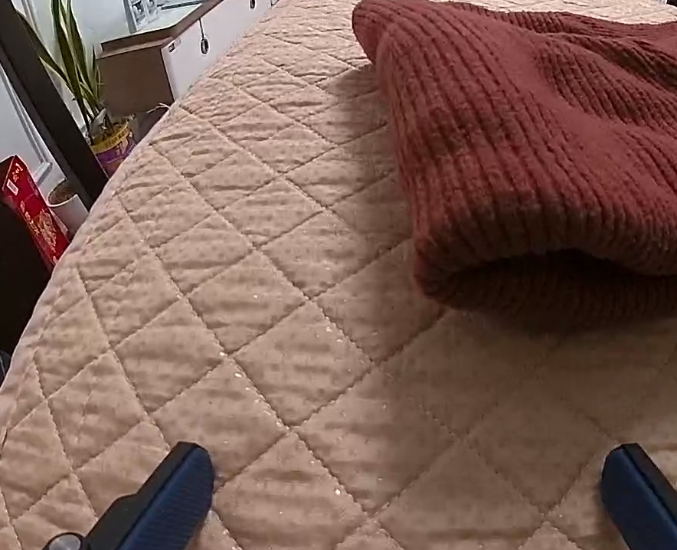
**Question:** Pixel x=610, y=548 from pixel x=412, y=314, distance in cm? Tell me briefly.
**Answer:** About 8.3 cm apart.

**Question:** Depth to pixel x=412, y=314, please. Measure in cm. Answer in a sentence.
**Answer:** Pixel x=412, y=314 sits about 13.2 cm away.

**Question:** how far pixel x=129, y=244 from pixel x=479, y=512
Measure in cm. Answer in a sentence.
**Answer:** I'd say 14.5 cm.

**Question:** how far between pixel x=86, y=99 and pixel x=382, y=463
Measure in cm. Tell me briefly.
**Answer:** Around 155.4 cm.

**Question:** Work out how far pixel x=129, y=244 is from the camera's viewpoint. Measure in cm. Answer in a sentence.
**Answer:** It's 16.3 cm away.

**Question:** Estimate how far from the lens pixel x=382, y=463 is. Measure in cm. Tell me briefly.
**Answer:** About 10.5 cm.

